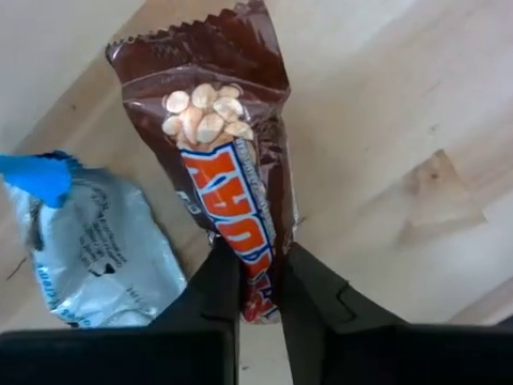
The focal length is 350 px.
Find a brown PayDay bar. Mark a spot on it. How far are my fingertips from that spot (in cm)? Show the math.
Where the fingertips would meet: at (259, 256), depth ≈ 11.0 cm
Brown PayDay bar: at (201, 73), depth ≈ 7.1 cm
Forward = object depth - fingertip depth = 7.1 - 11.0 = -3.9 cm
Right of the fingertips ≈ -1.6 cm
Down from the fingertips ≈ -4.4 cm
Straight-line distance = sqrt(forward^2 + right^2 + down^2) = sqrt((-3.9)^2 + (-1.6)^2 + (-4.4)^2) = 6.1 cm
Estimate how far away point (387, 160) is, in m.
0.11
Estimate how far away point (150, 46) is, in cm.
7.2
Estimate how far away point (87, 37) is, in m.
0.09
